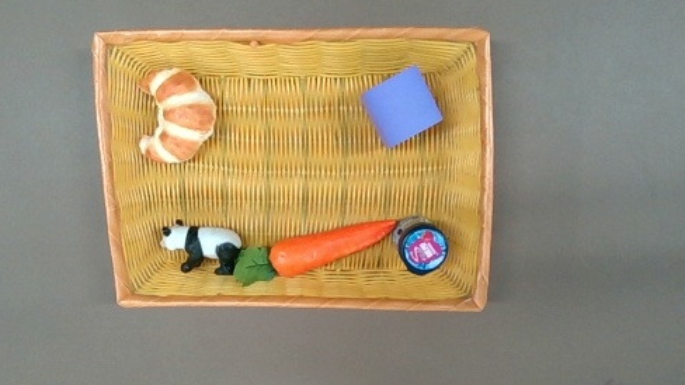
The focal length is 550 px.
the basket, width
Give it in cm. -> About 28 cm
Need to know how long the basket is before moving on. Give it in cm. -> About 40 cm
